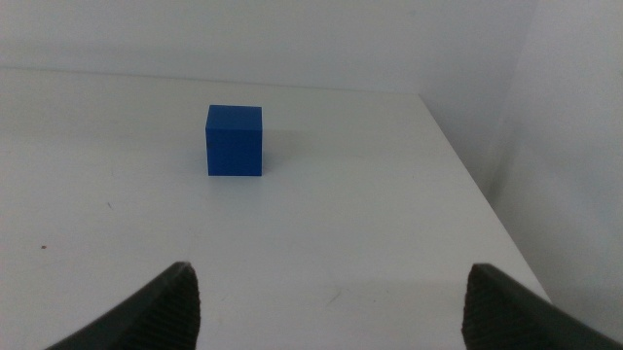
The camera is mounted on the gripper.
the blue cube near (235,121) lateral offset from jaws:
3 inches left
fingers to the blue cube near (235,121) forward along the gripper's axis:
12 inches
